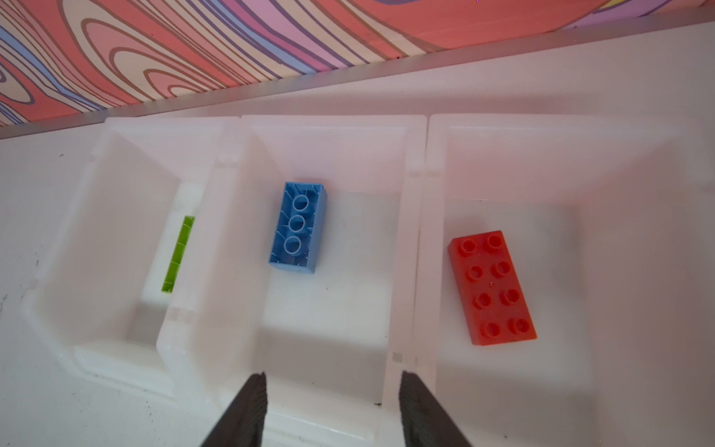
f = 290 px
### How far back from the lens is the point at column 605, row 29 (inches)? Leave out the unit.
11.2

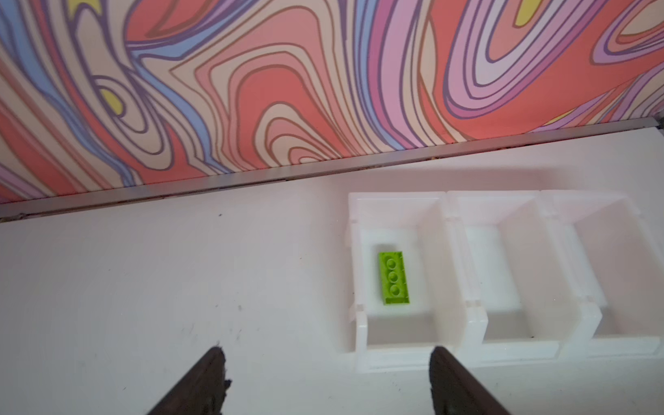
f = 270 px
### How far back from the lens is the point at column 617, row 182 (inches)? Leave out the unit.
18.2

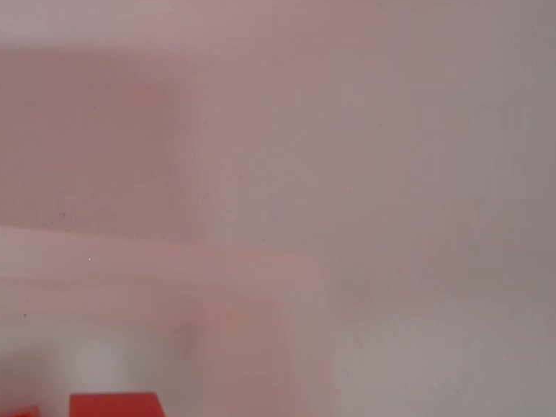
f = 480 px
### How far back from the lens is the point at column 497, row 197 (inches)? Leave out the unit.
9.4

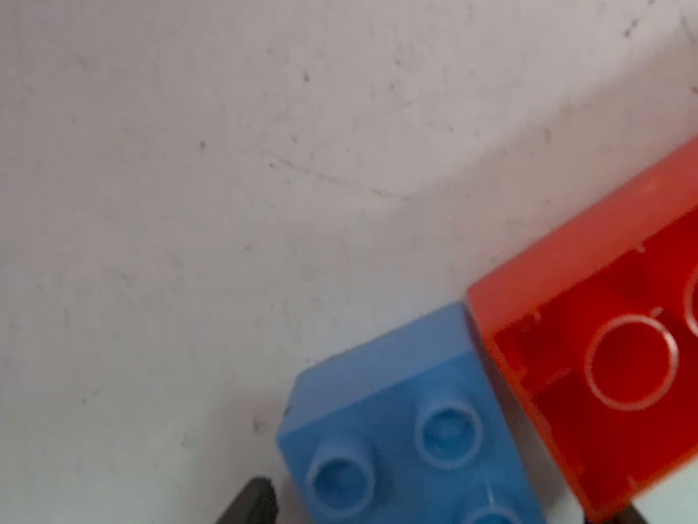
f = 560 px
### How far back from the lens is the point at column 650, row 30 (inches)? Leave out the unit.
3.3

